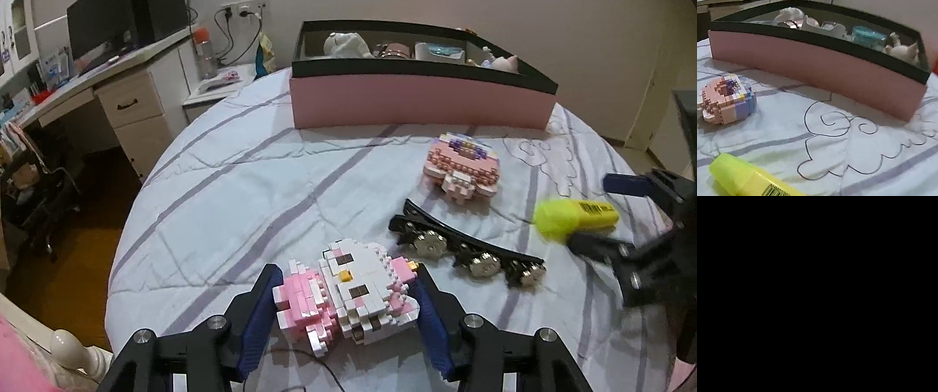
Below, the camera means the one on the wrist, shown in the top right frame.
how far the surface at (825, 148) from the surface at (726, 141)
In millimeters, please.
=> 79 millimeters
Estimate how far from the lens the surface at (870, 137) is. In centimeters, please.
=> 15.4 centimeters
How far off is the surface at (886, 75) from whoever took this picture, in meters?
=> 0.169 meters
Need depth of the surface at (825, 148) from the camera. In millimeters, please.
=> 140 millimeters
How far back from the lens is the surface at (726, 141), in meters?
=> 0.136 meters
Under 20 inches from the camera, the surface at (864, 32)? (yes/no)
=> Yes
